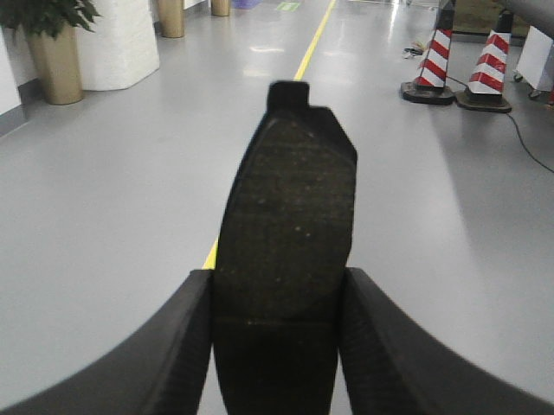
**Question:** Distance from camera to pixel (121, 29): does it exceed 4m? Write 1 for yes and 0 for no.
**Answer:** 0

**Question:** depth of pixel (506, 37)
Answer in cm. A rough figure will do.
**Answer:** 296cm.

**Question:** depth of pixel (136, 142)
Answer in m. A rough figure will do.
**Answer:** 2.45m.

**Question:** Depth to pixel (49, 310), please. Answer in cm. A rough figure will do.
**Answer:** 140cm.

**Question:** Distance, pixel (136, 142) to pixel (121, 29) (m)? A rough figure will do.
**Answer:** 1.03m.

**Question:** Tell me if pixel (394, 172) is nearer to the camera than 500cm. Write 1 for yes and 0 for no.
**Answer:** 1

